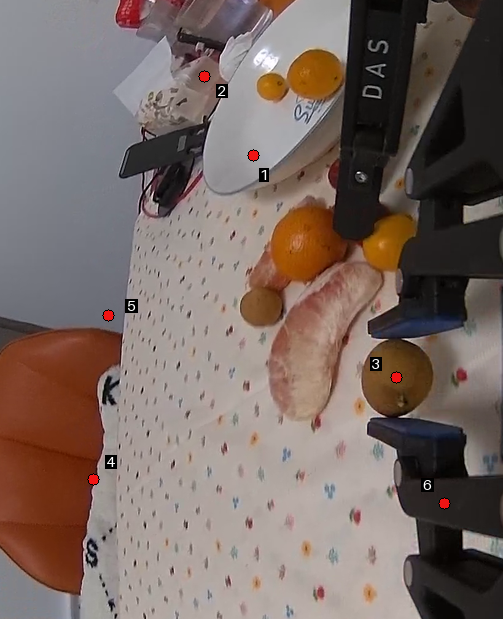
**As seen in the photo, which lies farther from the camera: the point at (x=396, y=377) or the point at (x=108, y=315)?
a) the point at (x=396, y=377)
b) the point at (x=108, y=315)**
b

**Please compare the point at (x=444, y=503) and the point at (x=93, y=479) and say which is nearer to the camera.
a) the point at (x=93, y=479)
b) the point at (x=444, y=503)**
b

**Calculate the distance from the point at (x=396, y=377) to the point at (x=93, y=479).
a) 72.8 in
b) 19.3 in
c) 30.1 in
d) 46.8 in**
c

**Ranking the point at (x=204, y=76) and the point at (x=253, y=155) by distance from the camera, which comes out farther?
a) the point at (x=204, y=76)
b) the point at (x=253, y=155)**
a

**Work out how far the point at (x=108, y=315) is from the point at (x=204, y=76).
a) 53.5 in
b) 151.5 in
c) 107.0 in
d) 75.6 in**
a

